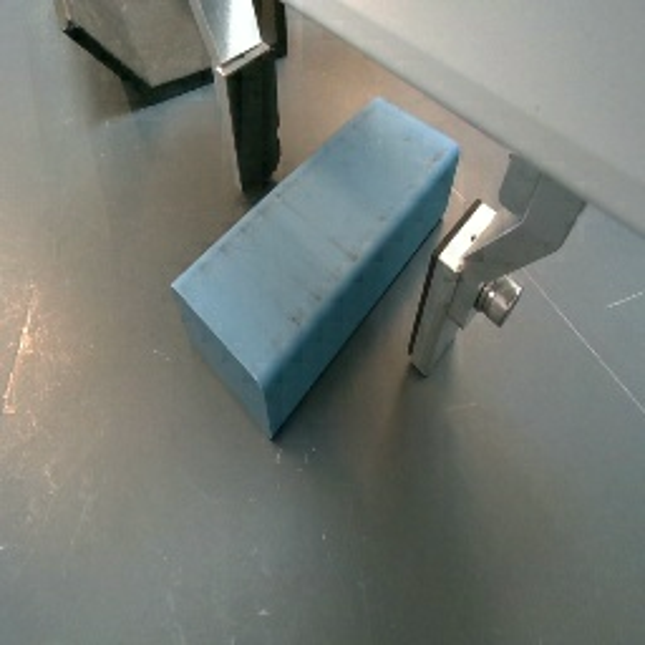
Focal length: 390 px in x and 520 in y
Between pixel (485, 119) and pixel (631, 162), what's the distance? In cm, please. 2.1 centimeters
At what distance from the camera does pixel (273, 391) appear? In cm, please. 10.4 centimeters
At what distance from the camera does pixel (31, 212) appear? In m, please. 0.168 meters
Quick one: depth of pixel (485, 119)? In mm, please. 66 millimeters
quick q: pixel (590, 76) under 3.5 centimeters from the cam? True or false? false
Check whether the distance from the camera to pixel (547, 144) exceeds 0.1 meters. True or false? false
